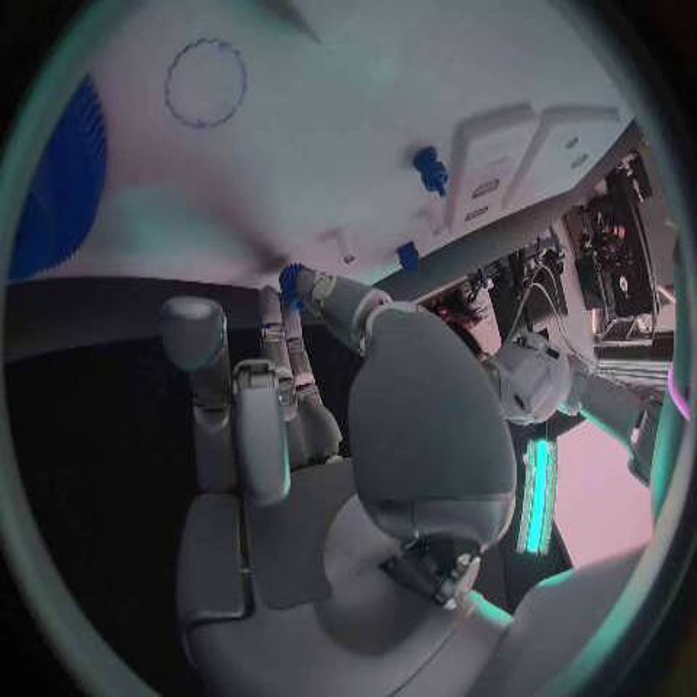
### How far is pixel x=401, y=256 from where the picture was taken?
7.2 inches

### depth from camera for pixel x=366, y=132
2.4 inches

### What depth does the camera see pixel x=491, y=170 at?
3.5 inches

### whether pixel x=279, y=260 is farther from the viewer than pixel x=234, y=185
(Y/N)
Y

